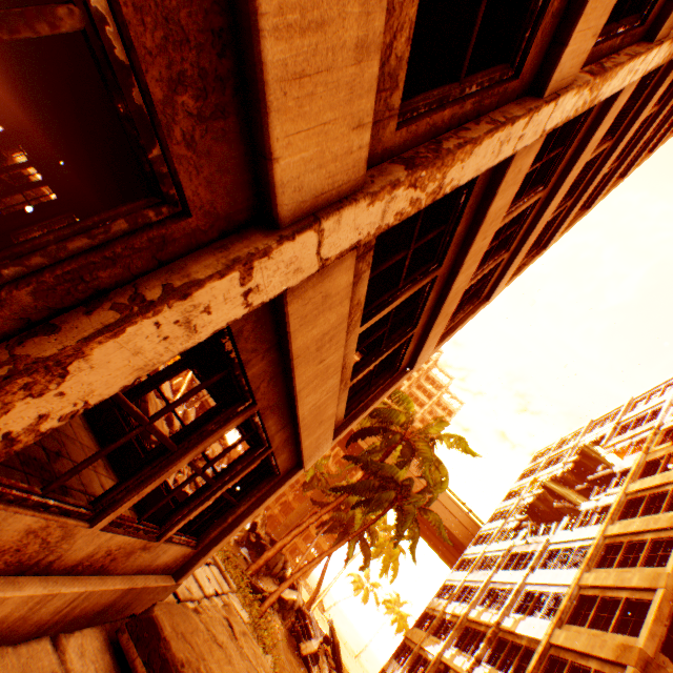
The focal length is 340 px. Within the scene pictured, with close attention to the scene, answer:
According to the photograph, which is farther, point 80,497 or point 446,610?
point 446,610

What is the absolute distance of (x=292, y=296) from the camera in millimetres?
2312

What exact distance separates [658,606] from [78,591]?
58.5 feet

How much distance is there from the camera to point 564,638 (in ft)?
46.8

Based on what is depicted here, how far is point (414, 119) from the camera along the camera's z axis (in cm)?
228

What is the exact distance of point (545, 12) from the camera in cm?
250

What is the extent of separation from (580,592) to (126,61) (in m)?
23.0

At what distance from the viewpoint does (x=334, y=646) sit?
2397 cm

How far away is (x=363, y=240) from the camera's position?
2.36 m

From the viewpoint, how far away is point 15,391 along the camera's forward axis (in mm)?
1296

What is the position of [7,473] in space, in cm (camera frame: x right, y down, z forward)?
(-294, 123, 301)

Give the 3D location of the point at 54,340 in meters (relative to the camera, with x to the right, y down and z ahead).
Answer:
(-1.15, 0.01, 1.37)

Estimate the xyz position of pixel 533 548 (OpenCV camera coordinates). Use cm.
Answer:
(1337, 1436, 2281)

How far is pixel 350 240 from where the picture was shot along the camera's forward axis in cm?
225

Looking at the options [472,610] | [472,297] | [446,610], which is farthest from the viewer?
[446,610]

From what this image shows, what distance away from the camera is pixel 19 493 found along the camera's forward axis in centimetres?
199

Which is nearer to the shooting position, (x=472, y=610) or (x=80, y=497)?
(x=80, y=497)

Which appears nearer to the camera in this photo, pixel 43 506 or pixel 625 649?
pixel 43 506

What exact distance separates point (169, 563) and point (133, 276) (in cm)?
466

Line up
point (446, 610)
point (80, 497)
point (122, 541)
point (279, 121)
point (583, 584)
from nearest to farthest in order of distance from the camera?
point (279, 121) → point (122, 541) → point (80, 497) → point (583, 584) → point (446, 610)

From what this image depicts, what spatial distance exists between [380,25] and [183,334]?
1.69m

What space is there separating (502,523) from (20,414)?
37977mm

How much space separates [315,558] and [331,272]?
15.2 metres
